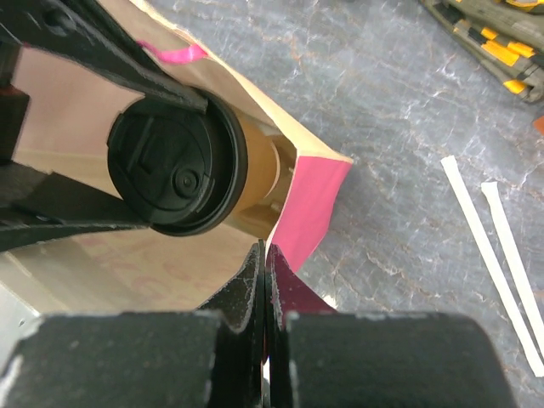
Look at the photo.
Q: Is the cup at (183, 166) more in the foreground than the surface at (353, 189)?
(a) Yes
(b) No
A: a
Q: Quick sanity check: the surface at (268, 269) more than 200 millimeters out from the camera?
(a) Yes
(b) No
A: b
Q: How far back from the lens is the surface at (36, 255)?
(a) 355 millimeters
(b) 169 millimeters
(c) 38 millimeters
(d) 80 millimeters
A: b
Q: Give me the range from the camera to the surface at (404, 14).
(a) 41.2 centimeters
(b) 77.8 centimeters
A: a
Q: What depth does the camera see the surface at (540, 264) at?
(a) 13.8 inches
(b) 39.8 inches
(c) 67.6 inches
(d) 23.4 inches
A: a
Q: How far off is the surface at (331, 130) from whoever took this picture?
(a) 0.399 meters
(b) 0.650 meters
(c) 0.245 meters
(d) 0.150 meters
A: a
